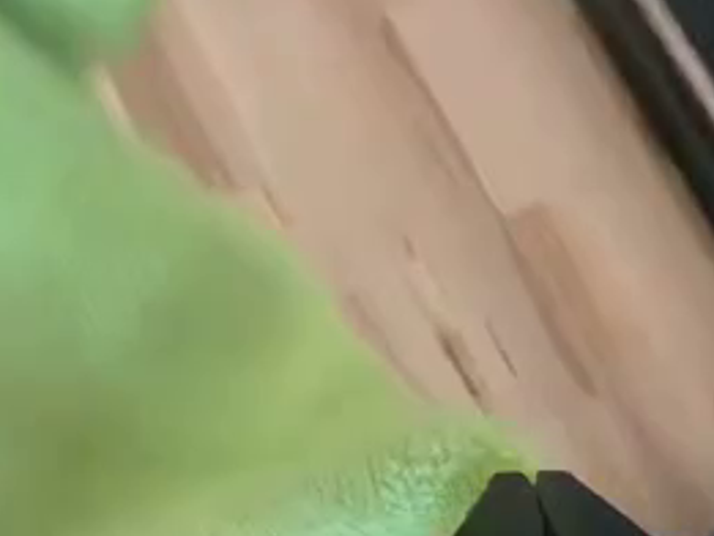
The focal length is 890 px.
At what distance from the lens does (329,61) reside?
1.393ft

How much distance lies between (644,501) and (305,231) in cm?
18.5

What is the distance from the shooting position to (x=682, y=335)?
394mm

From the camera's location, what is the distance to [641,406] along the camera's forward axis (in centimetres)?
37.8

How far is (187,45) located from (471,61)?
132 millimetres

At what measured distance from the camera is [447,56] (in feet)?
1.426

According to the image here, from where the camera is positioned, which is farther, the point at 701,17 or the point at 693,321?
the point at 701,17

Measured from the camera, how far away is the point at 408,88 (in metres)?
0.424

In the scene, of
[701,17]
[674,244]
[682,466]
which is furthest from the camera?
[701,17]

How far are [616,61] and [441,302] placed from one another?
16.0 centimetres

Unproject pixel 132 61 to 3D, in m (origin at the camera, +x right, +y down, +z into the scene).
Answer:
(-0.097, -0.090, 0.411)

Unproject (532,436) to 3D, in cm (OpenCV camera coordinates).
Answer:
(7.4, 7.1, 36.7)

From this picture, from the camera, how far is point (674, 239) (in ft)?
1.351

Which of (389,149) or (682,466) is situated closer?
(682,466)

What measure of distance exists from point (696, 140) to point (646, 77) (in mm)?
39

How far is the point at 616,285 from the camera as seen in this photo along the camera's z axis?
0.399 metres

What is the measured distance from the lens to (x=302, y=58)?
1.388 ft

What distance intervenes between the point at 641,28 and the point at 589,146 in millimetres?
66

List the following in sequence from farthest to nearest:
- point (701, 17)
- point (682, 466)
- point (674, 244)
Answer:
point (701, 17), point (674, 244), point (682, 466)

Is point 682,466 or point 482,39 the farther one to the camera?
point 482,39

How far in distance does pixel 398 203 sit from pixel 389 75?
0.218 feet

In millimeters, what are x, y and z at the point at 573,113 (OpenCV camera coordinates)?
(105, -74, 431)

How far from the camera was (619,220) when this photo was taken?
0.412 m
